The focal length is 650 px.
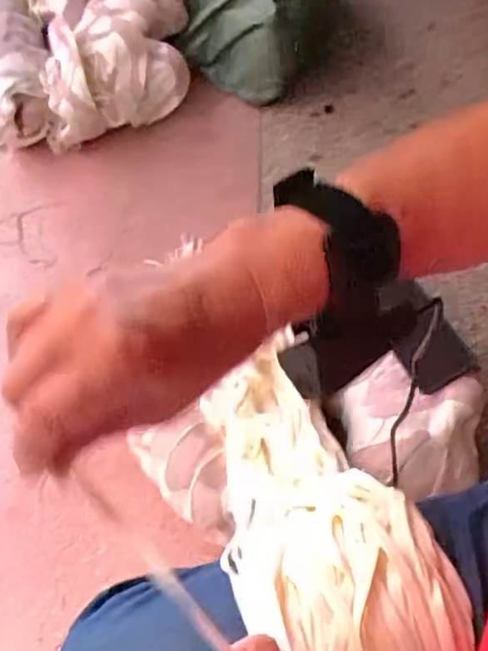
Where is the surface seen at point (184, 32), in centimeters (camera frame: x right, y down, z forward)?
(-11.8, -58.4, 135.5)

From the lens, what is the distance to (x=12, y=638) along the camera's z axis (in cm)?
80.6

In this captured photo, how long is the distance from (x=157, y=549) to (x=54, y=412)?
0.692 metres

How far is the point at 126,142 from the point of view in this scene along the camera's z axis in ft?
4.432

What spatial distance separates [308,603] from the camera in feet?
1.207

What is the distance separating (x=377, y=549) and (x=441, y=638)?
0.059 meters

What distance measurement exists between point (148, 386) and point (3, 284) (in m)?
1.007

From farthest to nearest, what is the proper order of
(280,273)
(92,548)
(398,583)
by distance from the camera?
(92,548)
(398,583)
(280,273)

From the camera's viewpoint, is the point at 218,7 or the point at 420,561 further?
the point at 218,7

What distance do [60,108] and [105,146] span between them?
0.128 metres

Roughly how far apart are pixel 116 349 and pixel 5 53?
50.57 inches

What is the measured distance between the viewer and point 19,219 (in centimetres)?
124.1

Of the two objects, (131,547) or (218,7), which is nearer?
(131,547)

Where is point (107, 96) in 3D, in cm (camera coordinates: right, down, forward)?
(-25.9, -43.3, 128.1)

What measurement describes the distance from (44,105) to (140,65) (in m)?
0.199

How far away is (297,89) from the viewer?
1.514m

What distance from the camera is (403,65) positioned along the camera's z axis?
1.509 meters

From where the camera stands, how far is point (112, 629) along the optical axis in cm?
40.7

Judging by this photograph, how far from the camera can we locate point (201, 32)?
1.352m

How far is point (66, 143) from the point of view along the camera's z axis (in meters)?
1.314

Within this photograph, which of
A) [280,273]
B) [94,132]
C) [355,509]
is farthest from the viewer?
[94,132]

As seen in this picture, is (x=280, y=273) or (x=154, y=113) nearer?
(x=280, y=273)

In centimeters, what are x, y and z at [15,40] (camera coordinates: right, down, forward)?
(-45.4, -56.3, 135.3)
